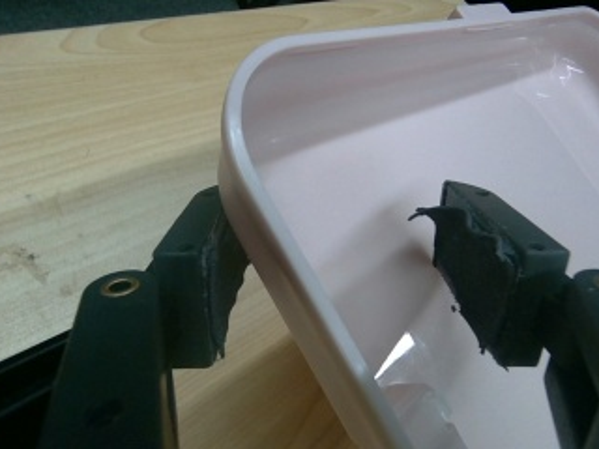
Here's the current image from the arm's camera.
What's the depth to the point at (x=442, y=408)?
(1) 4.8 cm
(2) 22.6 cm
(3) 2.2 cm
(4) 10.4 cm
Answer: (4)
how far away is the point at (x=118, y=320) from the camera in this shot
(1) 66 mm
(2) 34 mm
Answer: (1)
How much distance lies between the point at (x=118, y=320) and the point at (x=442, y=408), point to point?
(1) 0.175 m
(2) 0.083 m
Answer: (2)
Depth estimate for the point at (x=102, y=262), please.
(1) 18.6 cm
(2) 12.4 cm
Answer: (1)
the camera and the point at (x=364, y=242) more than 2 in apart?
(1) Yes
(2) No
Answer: (1)
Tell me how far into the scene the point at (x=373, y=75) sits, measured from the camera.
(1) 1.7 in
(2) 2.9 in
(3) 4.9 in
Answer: (3)
